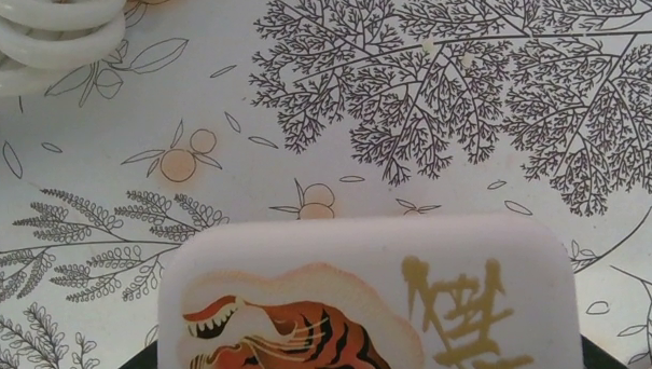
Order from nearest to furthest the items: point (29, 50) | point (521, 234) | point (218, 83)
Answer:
point (521, 234) → point (29, 50) → point (218, 83)

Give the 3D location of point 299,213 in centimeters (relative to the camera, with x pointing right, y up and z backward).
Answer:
(-0.8, -0.9, -14.9)

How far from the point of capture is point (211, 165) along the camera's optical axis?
0.152 metres

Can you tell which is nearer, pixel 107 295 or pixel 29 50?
pixel 29 50

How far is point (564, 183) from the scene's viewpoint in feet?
0.459

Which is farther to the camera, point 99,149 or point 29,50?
point 99,149

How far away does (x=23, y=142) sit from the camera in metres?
0.159

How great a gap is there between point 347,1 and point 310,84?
3.0 centimetres

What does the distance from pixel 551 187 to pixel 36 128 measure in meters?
0.167

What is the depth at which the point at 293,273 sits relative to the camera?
2.43 inches

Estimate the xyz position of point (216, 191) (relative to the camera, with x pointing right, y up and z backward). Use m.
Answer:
(-0.035, -0.002, -0.152)

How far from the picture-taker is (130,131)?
0.155m

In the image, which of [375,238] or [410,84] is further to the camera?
[410,84]

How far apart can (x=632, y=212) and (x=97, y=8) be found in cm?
17.0

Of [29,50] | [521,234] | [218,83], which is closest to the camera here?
[521,234]

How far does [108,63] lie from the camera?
0.515 feet

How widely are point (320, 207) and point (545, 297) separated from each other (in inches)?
3.72

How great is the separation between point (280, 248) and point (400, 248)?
0.016 m

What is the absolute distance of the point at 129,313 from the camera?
0.154 m

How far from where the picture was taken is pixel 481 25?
14.4cm

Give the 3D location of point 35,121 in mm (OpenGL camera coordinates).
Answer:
(-95, 21, -159)

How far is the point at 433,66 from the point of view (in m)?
0.145

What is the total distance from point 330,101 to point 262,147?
26 millimetres
